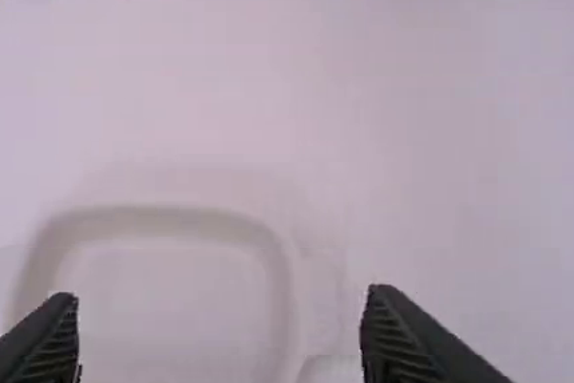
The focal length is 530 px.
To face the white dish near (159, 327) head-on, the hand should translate 1.7 inches to the left and 8.3 inches down.
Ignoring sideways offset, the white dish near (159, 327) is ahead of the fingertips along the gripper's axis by 7.7 inches.
